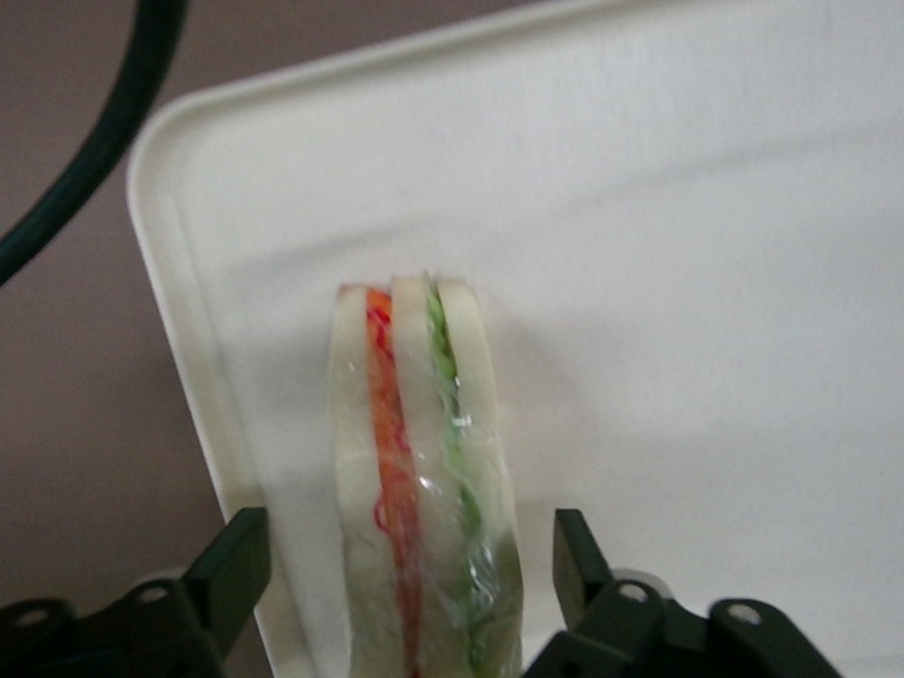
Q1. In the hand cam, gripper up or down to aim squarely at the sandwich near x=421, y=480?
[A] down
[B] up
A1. B

